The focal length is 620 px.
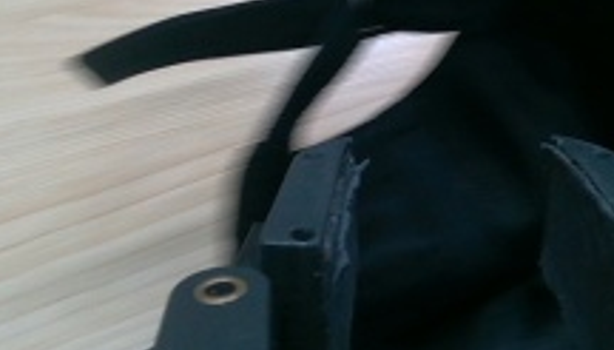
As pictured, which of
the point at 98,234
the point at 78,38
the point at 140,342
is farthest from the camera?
the point at 78,38

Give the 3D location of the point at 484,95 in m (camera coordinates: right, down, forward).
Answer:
(0.057, -0.025, 0.190)

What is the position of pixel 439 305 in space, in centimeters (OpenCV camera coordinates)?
(3.9, 3.8, 17.9)

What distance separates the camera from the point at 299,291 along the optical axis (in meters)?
0.076

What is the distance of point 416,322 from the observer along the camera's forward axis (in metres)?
0.179

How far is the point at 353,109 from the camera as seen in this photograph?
0.869 feet

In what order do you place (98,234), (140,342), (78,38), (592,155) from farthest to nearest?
(78,38) > (98,234) > (140,342) > (592,155)

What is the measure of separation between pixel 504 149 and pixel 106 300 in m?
0.136

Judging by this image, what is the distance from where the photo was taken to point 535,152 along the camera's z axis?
18.3cm

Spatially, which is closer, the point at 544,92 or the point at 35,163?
the point at 544,92

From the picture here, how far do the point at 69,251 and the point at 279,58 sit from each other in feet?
0.398

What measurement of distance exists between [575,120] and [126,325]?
15.4cm

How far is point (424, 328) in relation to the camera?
18.0 cm

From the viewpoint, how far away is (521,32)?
0.588 feet

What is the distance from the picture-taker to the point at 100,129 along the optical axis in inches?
9.83

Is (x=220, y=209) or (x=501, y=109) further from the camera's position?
(x=220, y=209)

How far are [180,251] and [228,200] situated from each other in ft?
0.085

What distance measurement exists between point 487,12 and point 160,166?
0.134m

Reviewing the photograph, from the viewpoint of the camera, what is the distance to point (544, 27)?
17.6cm

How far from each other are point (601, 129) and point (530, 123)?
0.071 ft

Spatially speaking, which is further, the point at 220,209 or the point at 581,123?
the point at 220,209

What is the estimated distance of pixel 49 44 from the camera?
27.7 centimetres

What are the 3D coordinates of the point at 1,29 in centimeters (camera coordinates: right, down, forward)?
(-13.0, -6.3, 27.9)
